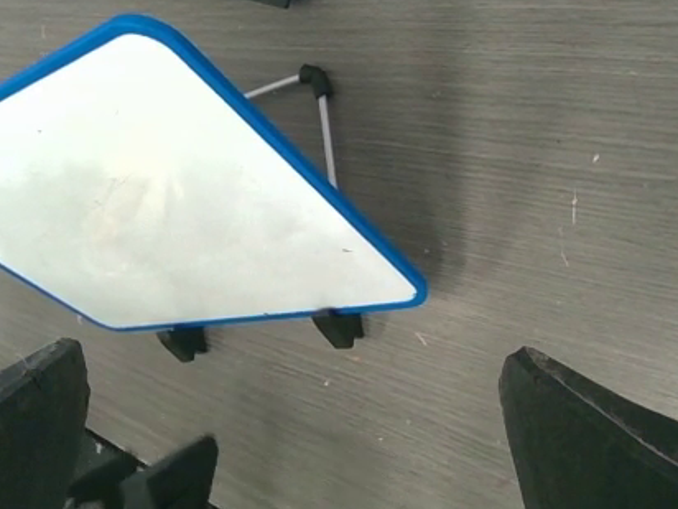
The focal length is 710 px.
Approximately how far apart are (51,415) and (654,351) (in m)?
0.29

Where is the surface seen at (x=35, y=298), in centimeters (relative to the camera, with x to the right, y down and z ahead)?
(-28.4, 4.2, 65.1)

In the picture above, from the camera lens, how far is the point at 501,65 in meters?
0.37

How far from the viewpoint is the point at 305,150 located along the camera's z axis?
1.478 ft

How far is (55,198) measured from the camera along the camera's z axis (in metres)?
0.38

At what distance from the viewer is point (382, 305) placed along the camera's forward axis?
39.3cm

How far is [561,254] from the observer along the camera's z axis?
0.36m

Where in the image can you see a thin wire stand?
[325, 114]

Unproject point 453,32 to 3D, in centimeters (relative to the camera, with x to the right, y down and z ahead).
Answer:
(6.1, -11.9, 38.6)

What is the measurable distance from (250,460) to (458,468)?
0.16 meters

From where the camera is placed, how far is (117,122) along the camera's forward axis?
0.994 feet

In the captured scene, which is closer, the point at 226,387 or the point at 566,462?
the point at 566,462

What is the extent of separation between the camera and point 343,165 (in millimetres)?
434

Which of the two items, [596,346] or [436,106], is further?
[436,106]

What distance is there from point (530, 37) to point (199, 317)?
0.27 m

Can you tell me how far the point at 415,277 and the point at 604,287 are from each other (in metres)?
0.09

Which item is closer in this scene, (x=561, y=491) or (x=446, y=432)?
(x=561, y=491)

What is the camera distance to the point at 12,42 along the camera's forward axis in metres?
0.64
